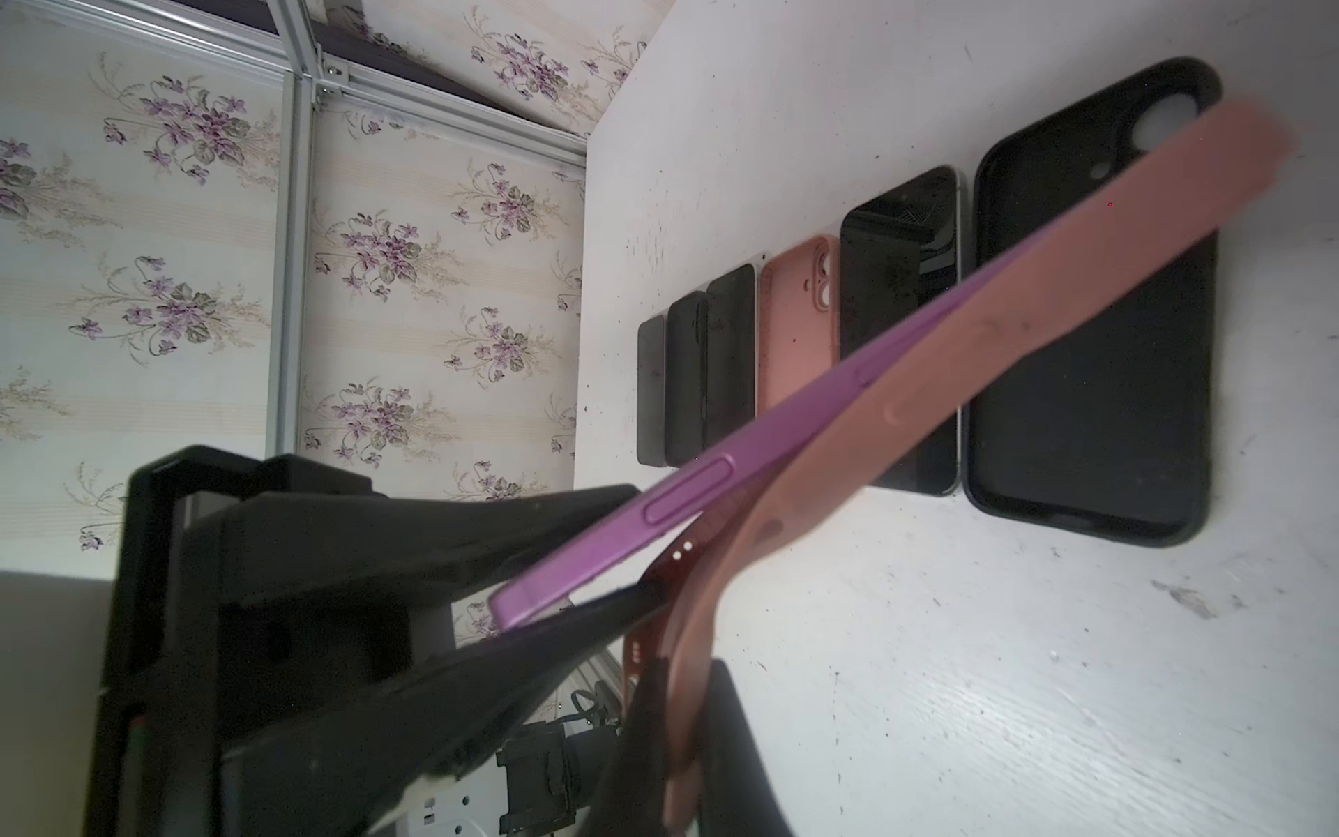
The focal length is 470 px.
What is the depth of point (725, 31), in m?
0.415
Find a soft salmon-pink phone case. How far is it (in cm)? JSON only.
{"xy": [797, 283], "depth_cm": 31.6}
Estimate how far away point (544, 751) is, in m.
0.459
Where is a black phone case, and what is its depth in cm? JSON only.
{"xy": [653, 329], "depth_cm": 49.7}
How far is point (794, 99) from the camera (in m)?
0.332
